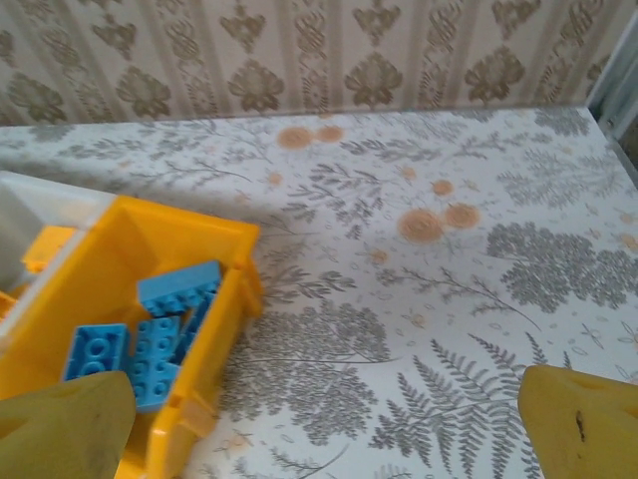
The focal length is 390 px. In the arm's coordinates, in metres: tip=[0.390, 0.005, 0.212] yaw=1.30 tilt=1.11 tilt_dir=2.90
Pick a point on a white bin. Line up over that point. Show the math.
White bin: at (40, 206)
Spot straight below the gripper: below the picture
Error right in the picture ≈ -0.253 m
Error up in the picture ≈ 0.204 m
Picture right, in the arm's axes = (cos(yaw), sin(yaw)) = (cos(1.30), sin(1.30)) = (0.267, 0.964)
Picture up, in the arm's axes = (-sin(yaw), cos(yaw)) = (-0.964, 0.267)
Move = error right × picture right + error up × picture up = -0.253 × (0.267, 0.964) + 0.204 × (-0.964, 0.267) = (-0.264, -0.189) m
New position = tip + move = (0.390, 0.005) + (-0.264, -0.189) = (0.126, -0.184) m
Length of the move = √((-0.264)² + (-0.189)²) = 0.325 m
Lined up already (within 0.02 m)? 0.325 ≥ 0.02, so no
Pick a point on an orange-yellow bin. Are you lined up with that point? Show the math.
Orange-yellow bin: at (214, 330)
Spot straight below the gripper: below the picture
Error right in the picture ≈ -0.072 m
Error up in the picture ≈ 0.071 m
Picture right, in the arm's axes = (cos(yaw), sin(yaw)) = (cos(1.30), sin(1.30)) = (0.267, 0.964)
Picture up, in the arm's axes = (-sin(yaw), cos(yaw)) = (-0.964, 0.267)
Move = error right × picture right + error up × picture up = -0.072 × (0.267, 0.964) + 0.071 × (-0.964, 0.267) = (-0.088, -0.050) m
New position = tip + move = (0.390, 0.005) + (-0.088, -0.050) = (0.302, -0.045) m
Length of the move = √((-0.088)² + (-0.050)²) = 0.101 m
Lined up (within 0.02 m)? 0.101 ≥ 0.02, so no
